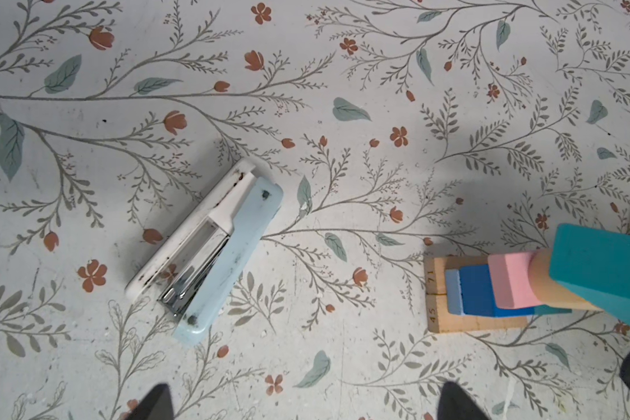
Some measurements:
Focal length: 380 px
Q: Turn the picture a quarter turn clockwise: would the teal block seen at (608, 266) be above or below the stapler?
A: Below.
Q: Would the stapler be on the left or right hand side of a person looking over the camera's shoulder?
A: Left.
